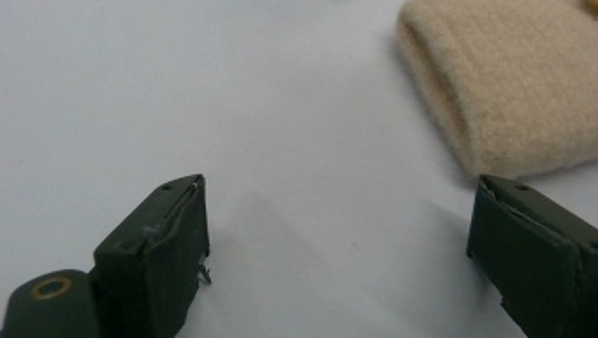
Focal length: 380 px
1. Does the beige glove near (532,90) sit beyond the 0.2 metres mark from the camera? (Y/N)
N.
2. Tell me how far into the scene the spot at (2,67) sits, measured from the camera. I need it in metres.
0.144 metres from the camera.
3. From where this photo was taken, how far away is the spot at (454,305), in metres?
0.097 metres or so.
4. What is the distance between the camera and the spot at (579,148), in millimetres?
Looks like 104 millimetres.
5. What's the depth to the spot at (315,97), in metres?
I'd say 0.133 metres.
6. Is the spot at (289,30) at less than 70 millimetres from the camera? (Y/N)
N.
